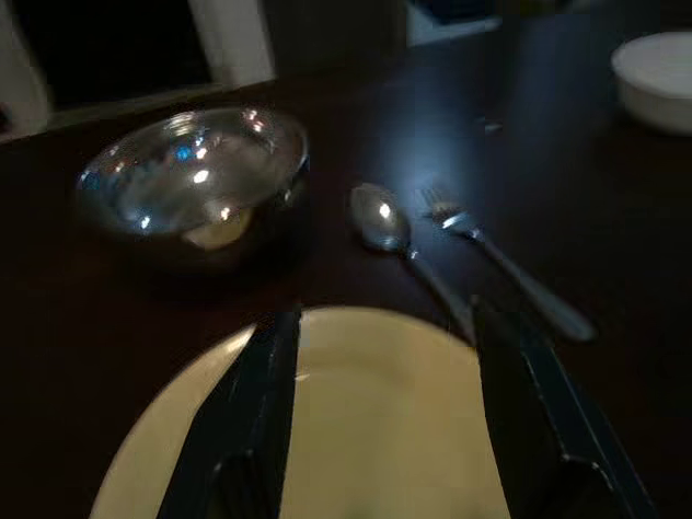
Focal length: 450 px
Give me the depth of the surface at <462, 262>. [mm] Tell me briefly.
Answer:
The z-distance from the camera to the surface at <462, 262> is 283 mm.
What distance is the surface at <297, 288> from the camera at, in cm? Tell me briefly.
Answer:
The surface at <297, 288> sits 28.0 cm from the camera.
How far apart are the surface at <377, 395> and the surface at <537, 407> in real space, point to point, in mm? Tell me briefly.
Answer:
Between the surface at <377, 395> and the surface at <537, 407>, the distance is 150 mm.
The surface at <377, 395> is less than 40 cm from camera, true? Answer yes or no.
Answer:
yes
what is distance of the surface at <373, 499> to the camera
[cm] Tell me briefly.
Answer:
The camera is separated from the surface at <373, 499> by 18.3 cm.
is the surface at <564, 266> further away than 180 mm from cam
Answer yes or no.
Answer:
yes
